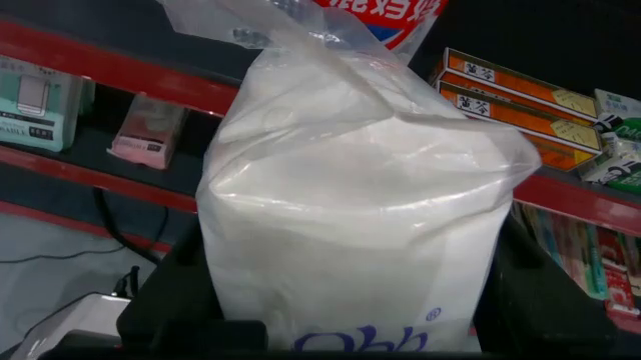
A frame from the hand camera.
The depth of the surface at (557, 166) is 375 millimeters.
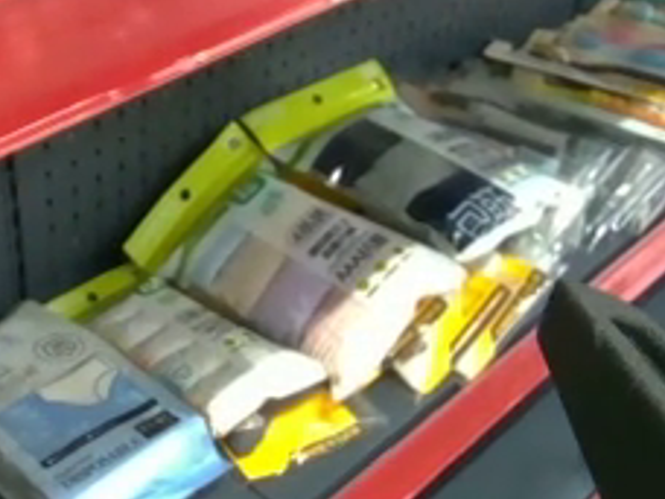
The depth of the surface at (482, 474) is 1172 millimeters.
